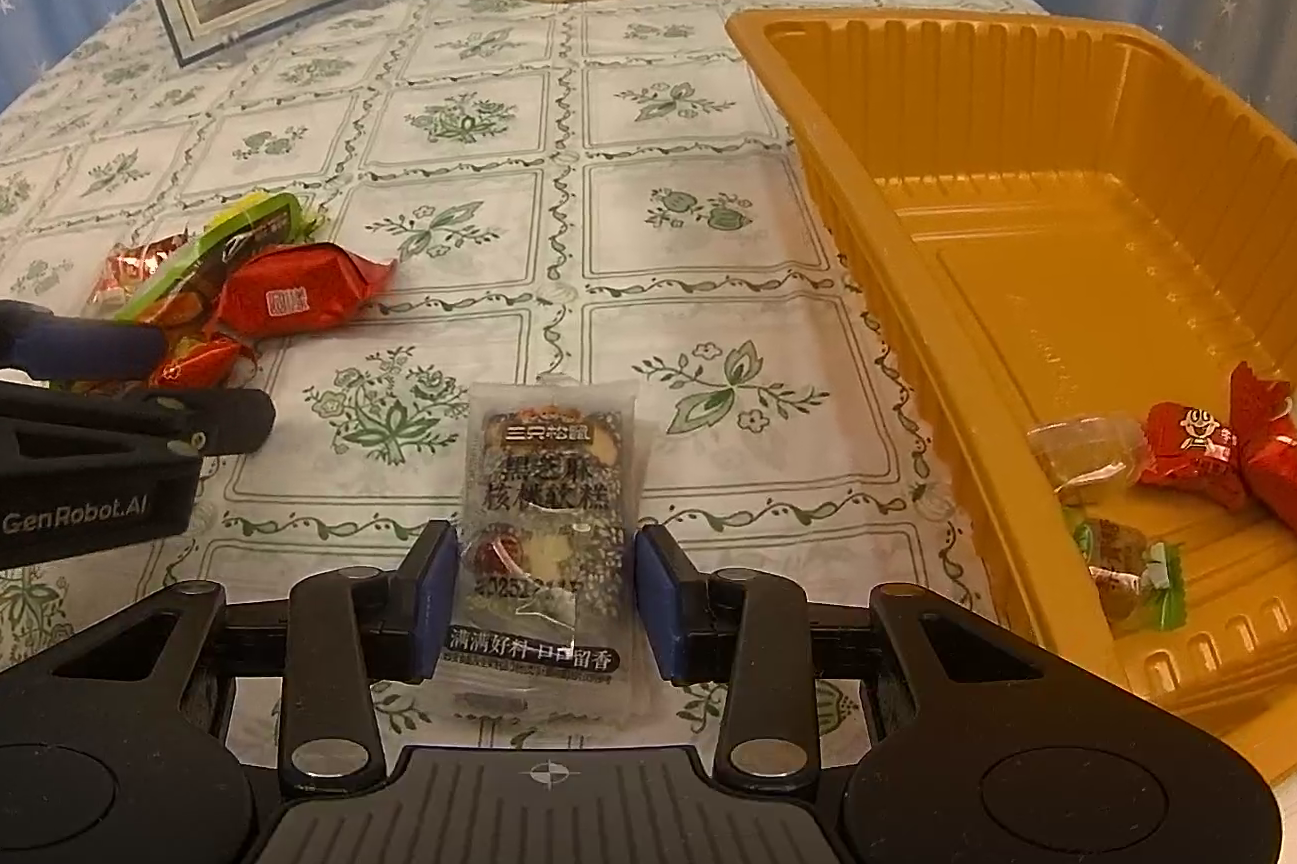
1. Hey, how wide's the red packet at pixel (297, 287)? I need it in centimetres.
about 2.8 cm
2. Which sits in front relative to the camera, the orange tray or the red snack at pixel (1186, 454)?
the red snack
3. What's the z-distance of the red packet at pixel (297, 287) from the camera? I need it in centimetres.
about 22.5 cm
